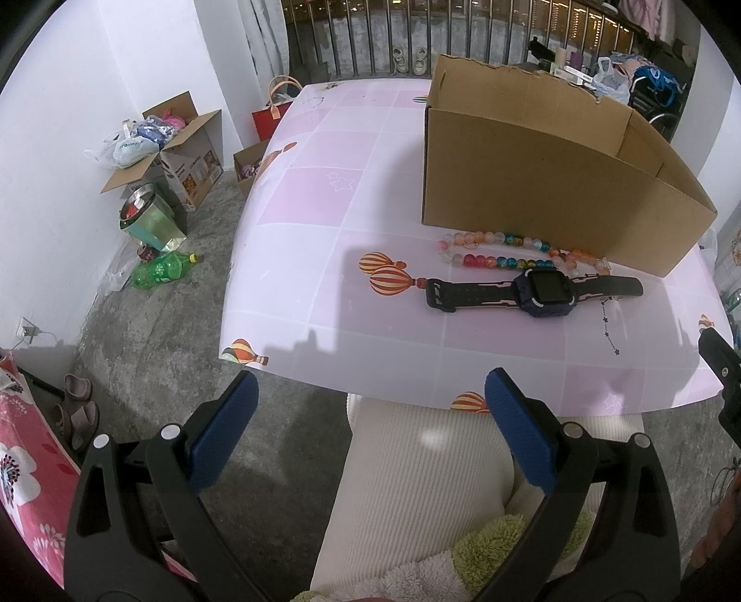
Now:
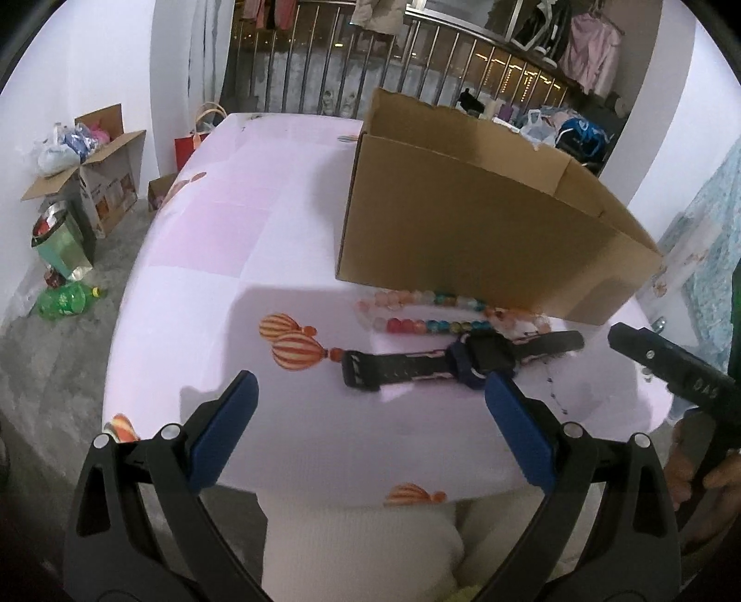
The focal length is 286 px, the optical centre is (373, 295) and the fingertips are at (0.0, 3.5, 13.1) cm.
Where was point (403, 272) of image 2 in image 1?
[477, 218]
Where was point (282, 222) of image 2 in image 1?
[372, 178]
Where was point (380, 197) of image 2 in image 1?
[450, 156]
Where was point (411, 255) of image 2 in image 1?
[481, 201]
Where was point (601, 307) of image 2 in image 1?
[661, 259]
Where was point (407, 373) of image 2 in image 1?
[478, 299]
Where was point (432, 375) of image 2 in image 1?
[499, 302]
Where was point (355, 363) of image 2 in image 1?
[436, 289]
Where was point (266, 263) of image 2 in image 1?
[362, 213]
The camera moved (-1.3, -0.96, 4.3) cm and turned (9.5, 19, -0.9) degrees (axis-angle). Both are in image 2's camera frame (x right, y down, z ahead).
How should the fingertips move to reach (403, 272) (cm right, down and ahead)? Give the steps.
Same point in image 1: (477, 218)
Lens distortion: too large to triangulate
Estimated depth ≈ 20.2 cm
Right of the camera = (x - centre x) · depth / focal length = (403 - 373) · 20.2 / 286 = 2.1 cm
Down from the camera = (y - centre y) · depth / focal length = (272 - 295) · 20.2 / 286 = -1.6 cm
Offset = (right, down, depth) - fingertips = (2.1, -1.6, 20.2) - (0.0, 3.5, 13.1) = (2.1, -5.1, 7.1) cm
Between the fingers? no
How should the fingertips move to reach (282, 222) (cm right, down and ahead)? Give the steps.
Same point in image 1: (372, 178)
Lens distortion: small
Corrected for the turn = (372, 178) rotated by (-9.5, -19, 0.9) degrees = (277, 225)
Disparity in x = 277 - 282 = -5 px, too small to triangulate
Estimated depth ≈ 25.0 cm
Right of the camera ≈ -8.4 cm
Down from the camera ≈ -6.8 cm
Offset = (right, down, depth) - fingertips = (-8.4, -6.8, 25.0) - (0.0, 3.5, 13.1) = (-8.4, -10.3, 11.9) cm
Between the fingers? no
